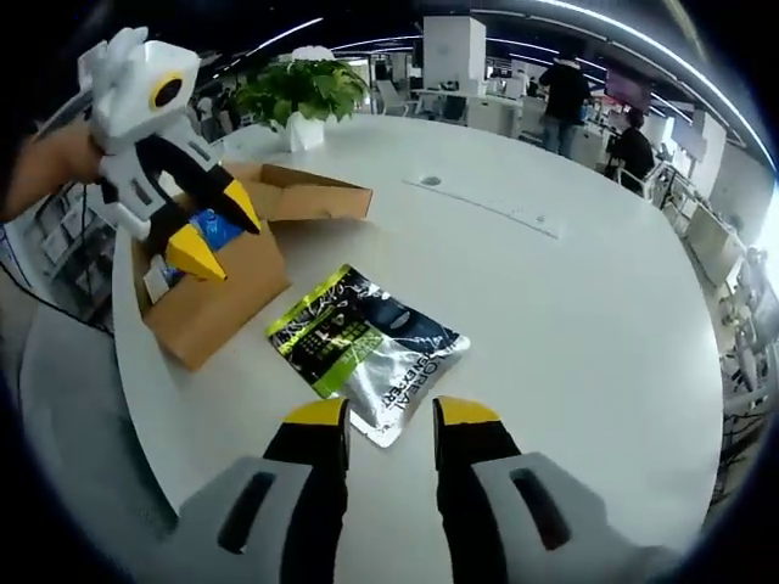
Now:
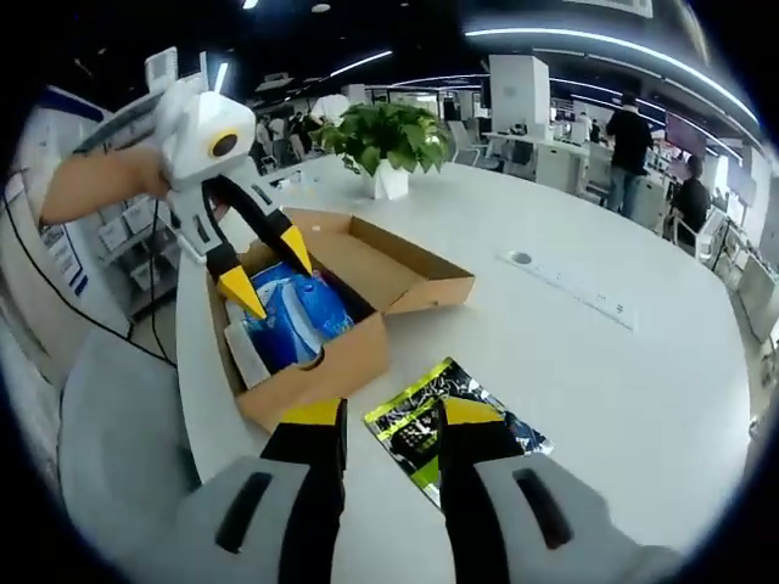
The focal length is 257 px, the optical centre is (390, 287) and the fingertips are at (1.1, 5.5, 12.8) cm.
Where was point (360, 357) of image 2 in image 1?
[257, 271]
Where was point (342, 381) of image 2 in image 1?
[245, 295]
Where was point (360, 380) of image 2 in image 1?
[264, 297]
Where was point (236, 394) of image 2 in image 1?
[144, 315]
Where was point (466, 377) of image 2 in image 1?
[366, 282]
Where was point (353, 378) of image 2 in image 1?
[256, 294]
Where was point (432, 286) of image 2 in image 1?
[315, 192]
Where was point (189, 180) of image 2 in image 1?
[125, 139]
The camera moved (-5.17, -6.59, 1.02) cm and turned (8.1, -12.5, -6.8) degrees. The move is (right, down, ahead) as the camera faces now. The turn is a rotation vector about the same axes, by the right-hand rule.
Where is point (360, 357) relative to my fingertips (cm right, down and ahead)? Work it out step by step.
Same point in image 1: (257, 271)
Lens distortion: too large to triangulate
Depth ~ 24.2 cm
Right of the camera ~ -2.9 cm
Down from the camera ~ 6.8 cm
Offset = (right, down, depth) - fingertips = (-2.9, 6.8, 24.2) - (1.1, 5.5, 12.8) = (-4.0, 1.3, 11.4) cm
If I closed now, would that point be between the fingertips? no
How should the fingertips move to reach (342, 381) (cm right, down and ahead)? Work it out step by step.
Same point in image 1: (245, 295)
Lens distortion: too large to triangulate
Depth ~ 24.1 cm
Right of the camera ~ -4.8 cm
Down from the camera ~ 9.4 cm
Offset = (right, down, depth) - fingertips = (-4.8, 9.4, 24.1) - (1.1, 5.5, 12.8) = (-5.9, 3.9, 11.3) cm
If I closed now, would that point be between the fingertips? no
